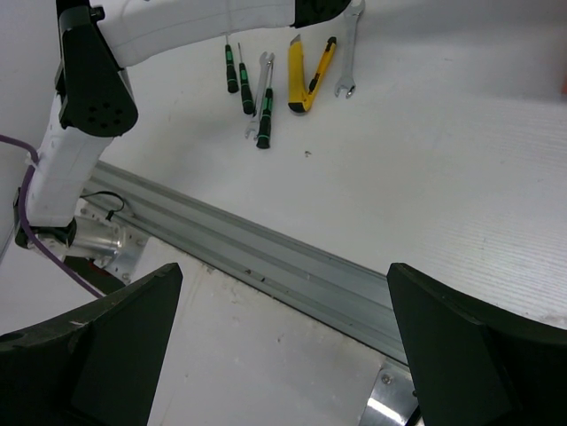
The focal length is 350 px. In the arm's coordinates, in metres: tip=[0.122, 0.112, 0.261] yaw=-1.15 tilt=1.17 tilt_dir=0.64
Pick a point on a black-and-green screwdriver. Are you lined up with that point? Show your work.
Black-and-green screwdriver: at (264, 132)
Where the gripper would land, going straight down: (400, 295)
Error right in the picture ≈ -0.165 m
Error up in the picture ≈ 0.236 m
Picture right, in the arm's axes = (cos(yaw), sin(yaw)) = (cos(-1.15), sin(-1.15)) = (0.408, -0.913)
Picture up, in the arm's axes = (-sin(yaw), cos(yaw)) = (0.913, 0.408)
Move = error right × picture right + error up × picture up = -0.165 × (0.408, -0.913) + 0.236 × (0.913, 0.408) = (0.148, 0.247) m
Target = tip + move = (0.122, 0.112) + (0.148, 0.247) = (0.270, 0.359) m
Length of the move = √(0.148² + 0.247²) = 0.288 m
Lined up (within 0.02 m)? 0.288 ≥ 0.02, so no
